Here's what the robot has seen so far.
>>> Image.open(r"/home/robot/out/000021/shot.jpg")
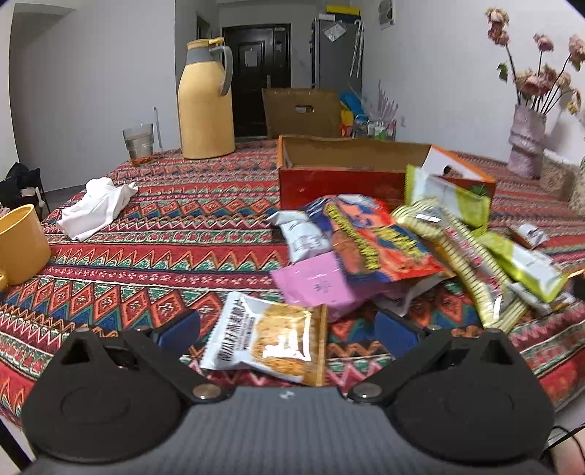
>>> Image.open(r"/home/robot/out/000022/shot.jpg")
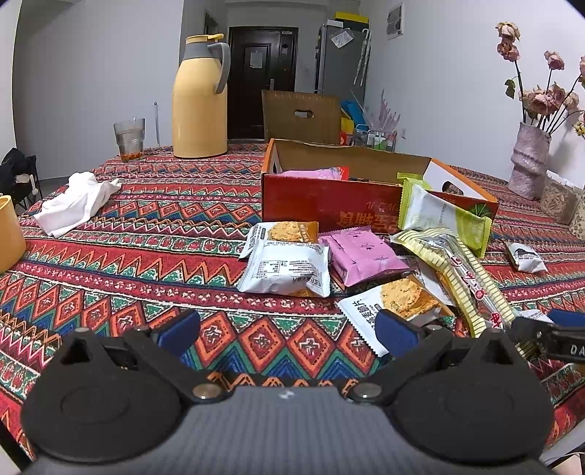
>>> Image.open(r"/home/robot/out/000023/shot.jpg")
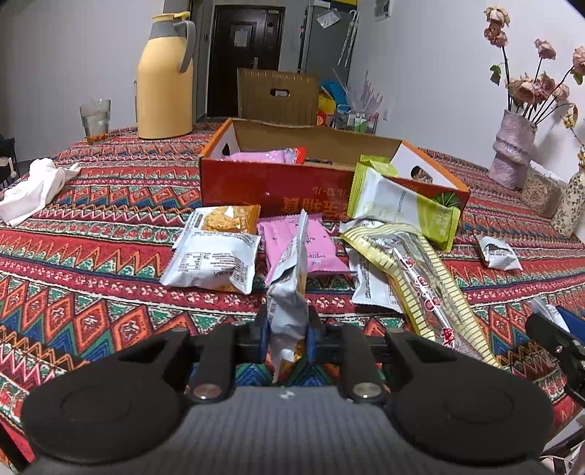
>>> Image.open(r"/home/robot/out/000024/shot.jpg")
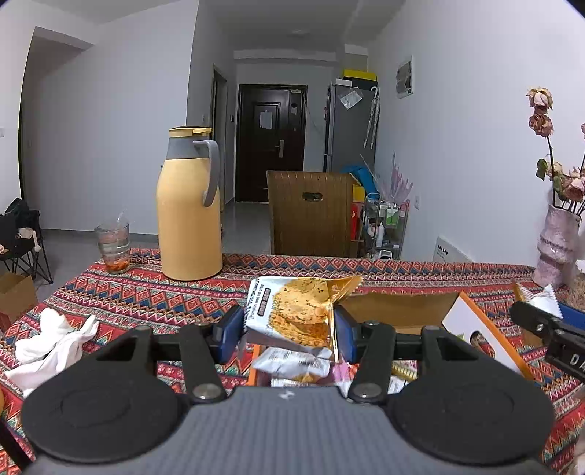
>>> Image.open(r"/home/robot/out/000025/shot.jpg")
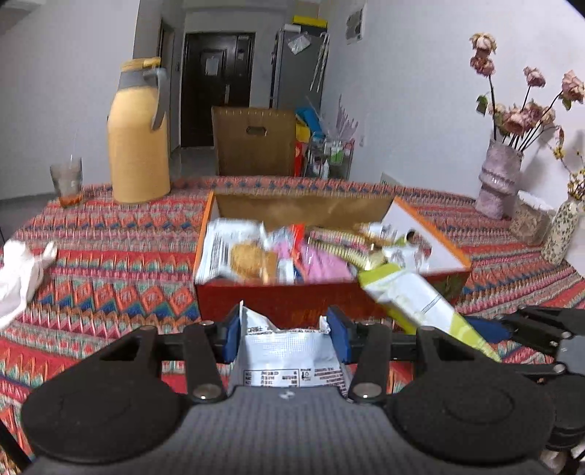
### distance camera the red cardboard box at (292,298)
It's 24.9 centimeters away.

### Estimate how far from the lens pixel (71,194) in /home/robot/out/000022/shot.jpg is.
Looks like 32.1 centimeters.

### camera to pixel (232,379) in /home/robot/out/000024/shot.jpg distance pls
The depth is 30.1 centimeters.

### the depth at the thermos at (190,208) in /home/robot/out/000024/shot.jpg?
It's roughly 49.2 centimeters from the lens.

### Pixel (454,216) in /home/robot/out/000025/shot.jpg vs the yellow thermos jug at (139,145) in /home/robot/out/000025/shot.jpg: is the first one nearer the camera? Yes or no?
no

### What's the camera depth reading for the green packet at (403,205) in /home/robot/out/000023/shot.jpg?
That's 26.9 centimeters.

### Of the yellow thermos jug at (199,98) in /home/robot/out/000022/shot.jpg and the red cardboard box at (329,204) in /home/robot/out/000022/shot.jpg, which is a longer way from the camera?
Probably the yellow thermos jug.

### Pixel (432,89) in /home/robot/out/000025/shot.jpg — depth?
It's about 109.2 centimeters away.

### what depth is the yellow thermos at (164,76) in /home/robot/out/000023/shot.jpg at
About 47.4 centimeters from the camera.

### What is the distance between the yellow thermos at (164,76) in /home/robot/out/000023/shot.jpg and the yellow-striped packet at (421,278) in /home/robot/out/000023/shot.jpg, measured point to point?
I get 60.5 centimeters.

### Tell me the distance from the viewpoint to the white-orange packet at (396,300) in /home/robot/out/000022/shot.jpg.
It's roughly 20.3 centimeters from the lens.

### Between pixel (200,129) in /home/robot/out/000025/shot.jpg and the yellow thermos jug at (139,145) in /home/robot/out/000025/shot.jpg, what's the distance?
It's about 437.6 centimeters.

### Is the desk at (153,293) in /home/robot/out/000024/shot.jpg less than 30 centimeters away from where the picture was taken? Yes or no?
no

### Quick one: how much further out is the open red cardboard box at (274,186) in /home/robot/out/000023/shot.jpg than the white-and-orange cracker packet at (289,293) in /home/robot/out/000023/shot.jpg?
15.1 centimeters more distance.

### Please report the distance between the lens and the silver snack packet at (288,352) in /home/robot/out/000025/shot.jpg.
Close to 12.3 centimeters.

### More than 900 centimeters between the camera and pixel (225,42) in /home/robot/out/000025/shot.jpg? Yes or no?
no

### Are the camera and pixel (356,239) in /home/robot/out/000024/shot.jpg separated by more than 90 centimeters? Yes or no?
yes

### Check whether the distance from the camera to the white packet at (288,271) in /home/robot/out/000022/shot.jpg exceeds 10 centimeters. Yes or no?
yes

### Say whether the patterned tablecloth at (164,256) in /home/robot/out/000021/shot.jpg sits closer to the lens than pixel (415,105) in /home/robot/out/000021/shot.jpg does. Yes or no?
yes

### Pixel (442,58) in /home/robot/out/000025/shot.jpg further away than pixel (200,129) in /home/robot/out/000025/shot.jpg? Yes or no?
no

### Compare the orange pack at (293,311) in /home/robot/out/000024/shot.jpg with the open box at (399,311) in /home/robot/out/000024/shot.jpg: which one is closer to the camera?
The orange pack is nearer the lens.

